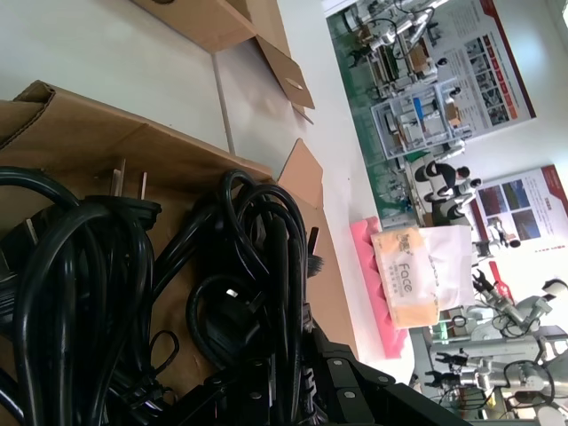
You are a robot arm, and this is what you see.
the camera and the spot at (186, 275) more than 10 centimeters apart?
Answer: Yes.
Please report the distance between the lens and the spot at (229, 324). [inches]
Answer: The spot at (229, 324) sits about 7.0 inches away.
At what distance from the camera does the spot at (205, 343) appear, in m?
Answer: Its depth is about 0.182 meters.
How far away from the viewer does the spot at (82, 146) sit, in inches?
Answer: Looks like 6.0 inches.
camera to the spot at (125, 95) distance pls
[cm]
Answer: Maybe 22.8 centimeters.
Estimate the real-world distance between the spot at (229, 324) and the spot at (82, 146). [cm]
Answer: Roughly 10.8 centimeters.
